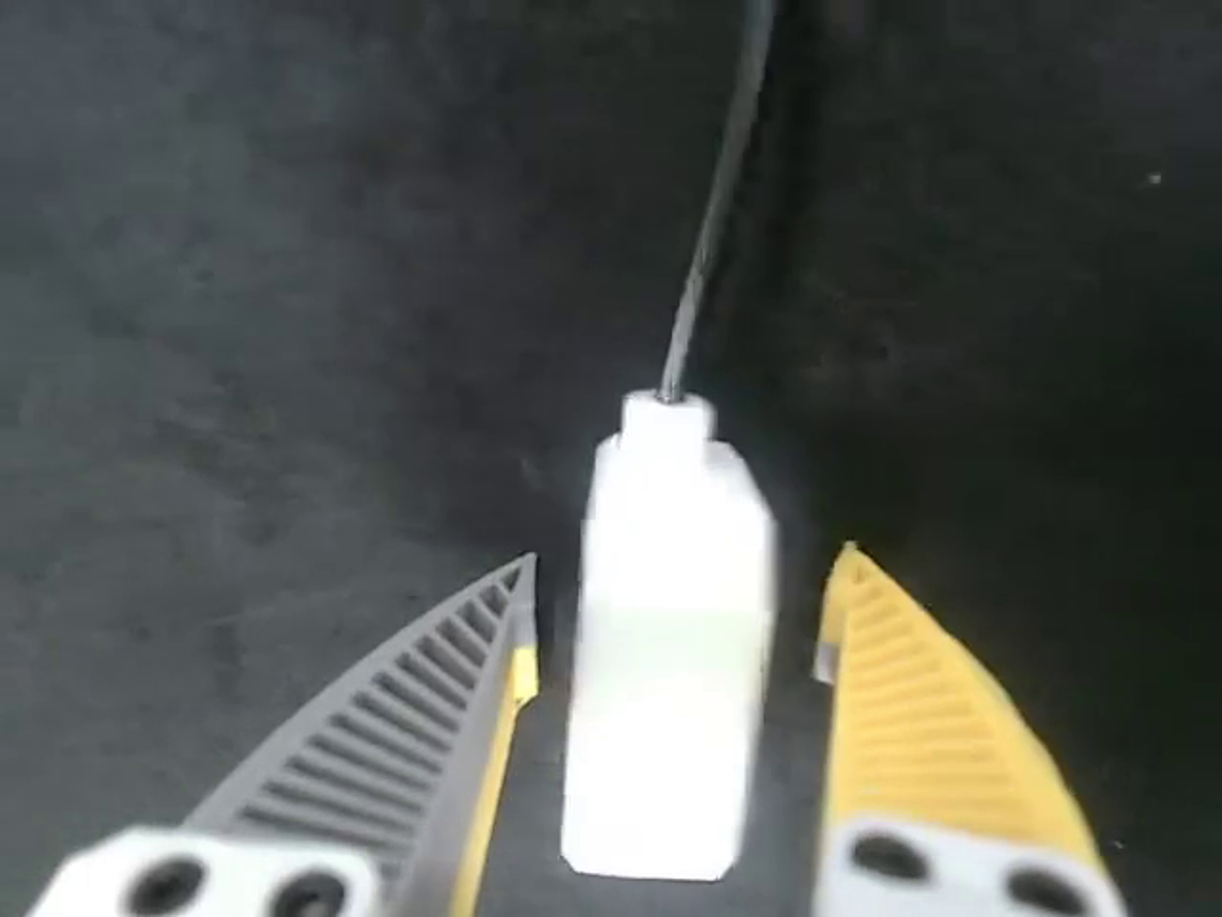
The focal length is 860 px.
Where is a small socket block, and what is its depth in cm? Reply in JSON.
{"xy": [667, 650], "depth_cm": 11.3}
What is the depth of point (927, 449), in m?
0.137
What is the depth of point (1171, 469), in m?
0.133
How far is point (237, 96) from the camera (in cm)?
12.8
